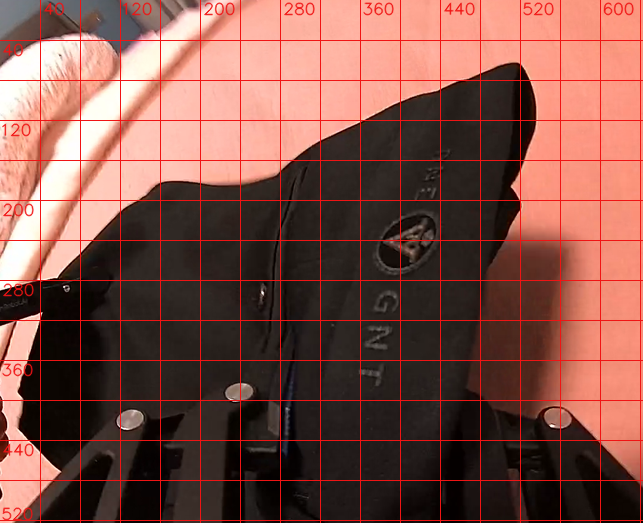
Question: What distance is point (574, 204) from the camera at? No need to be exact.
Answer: I'd estimate 172 mm.

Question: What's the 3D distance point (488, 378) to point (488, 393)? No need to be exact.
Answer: Estimated: 7 mm.

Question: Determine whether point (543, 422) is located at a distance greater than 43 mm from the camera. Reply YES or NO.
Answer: YES.

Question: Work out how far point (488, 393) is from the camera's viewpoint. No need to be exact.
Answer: Roughly 147 mm from the viewpoint.

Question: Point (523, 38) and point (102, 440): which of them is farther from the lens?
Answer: Farther: point (523, 38)

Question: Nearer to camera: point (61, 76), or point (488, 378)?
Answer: Point (488, 378) is closer.

